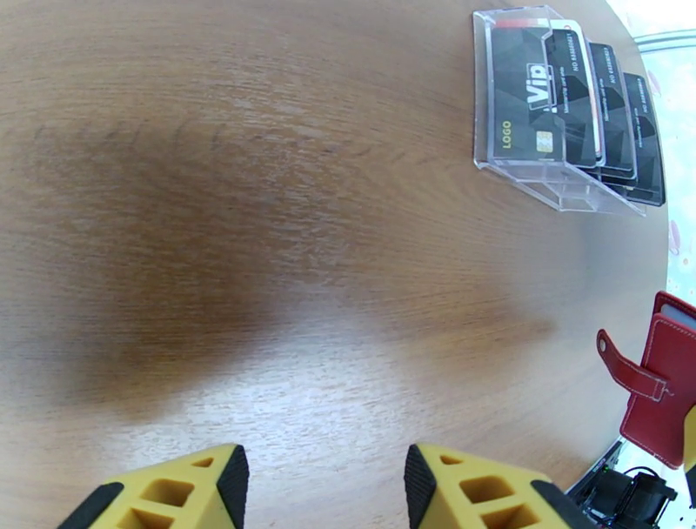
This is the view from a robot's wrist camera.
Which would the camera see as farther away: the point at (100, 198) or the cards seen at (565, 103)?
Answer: The cards seen at (565, 103) is further away.
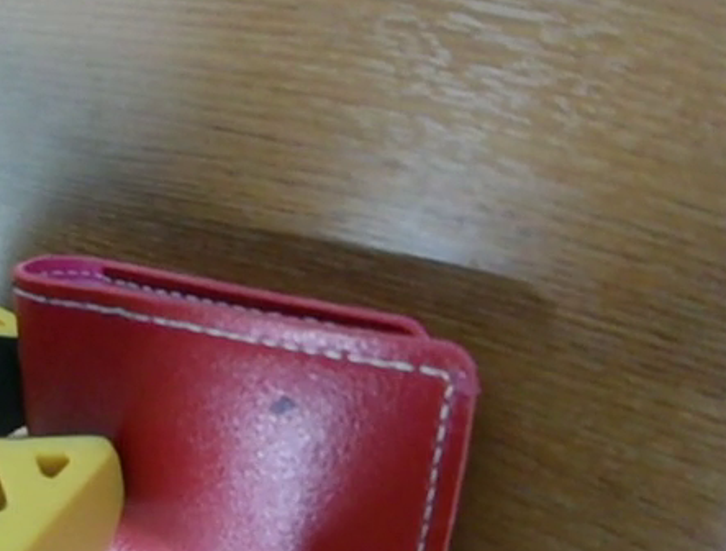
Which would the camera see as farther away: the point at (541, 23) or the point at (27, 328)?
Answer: The point at (27, 328) is further away.
